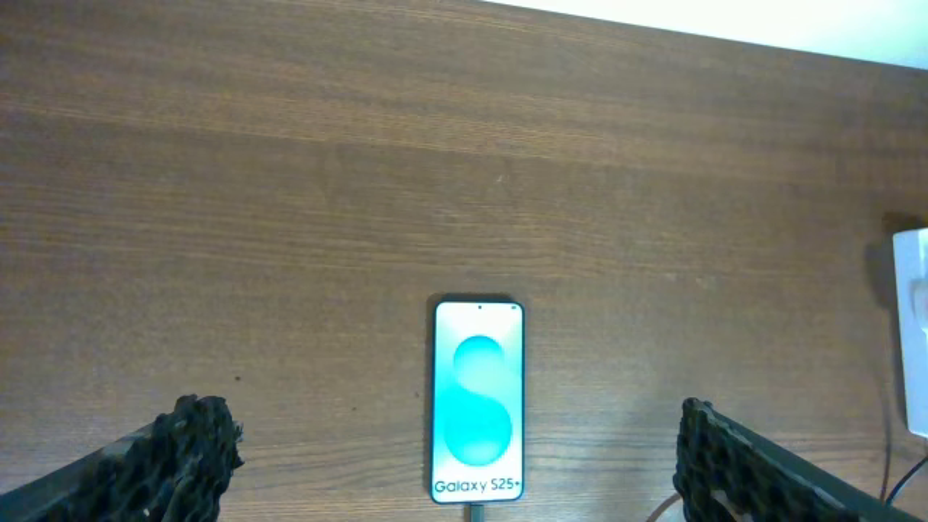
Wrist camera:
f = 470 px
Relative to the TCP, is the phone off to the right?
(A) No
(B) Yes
B
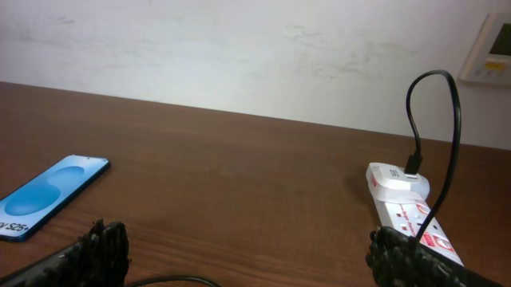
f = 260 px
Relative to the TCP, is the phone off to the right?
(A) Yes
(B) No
B
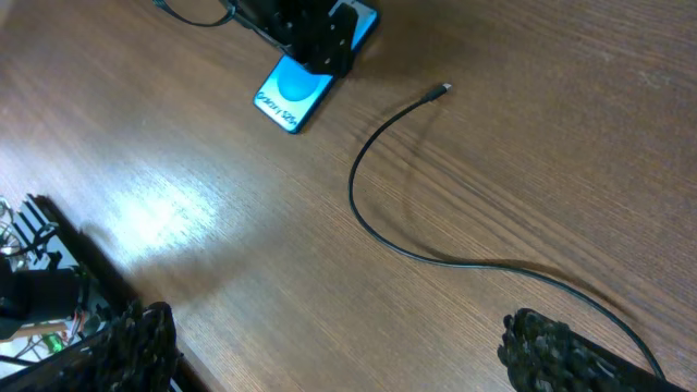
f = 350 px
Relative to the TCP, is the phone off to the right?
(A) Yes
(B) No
B
